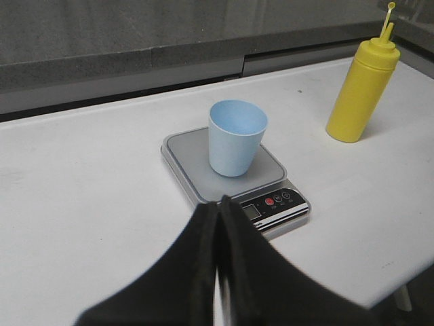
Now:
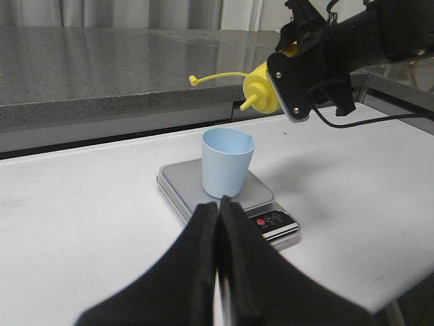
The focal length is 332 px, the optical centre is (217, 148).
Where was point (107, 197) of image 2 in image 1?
[109, 168]
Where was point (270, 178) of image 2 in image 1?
[282, 148]
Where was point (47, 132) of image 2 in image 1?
[43, 92]
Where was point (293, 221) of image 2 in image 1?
[304, 200]
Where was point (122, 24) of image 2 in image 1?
out of view
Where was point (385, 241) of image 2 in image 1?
[398, 222]
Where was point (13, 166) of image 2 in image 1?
[10, 131]
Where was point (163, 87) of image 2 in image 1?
[168, 40]
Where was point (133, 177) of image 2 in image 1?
[137, 145]
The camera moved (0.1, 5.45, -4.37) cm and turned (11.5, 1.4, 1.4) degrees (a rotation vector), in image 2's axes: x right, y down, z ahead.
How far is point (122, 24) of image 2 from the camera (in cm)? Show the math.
Match in image 1: out of view, so can't triangulate
Depth ≈ 121.0 cm
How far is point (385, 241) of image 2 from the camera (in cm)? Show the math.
Match in image 1: (398, 222)
Lens distortion: small
Corrected for the turn = (398, 222) rotated by (-11.5, -1.4, -1.4) degrees = (402, 290)
Parallax in y = 290 - 241 = 49 px
Pixels from centre = 290 - 148 = 142 px
Depth = (focal length × move down - pixels from centre × move ahead) / parallax = (332 × 5.45 - 142 × (-4.37)) / 49 = (1809.4 - (-620.54)) / 49 = 2429.94 / 49 = 49.6 cm
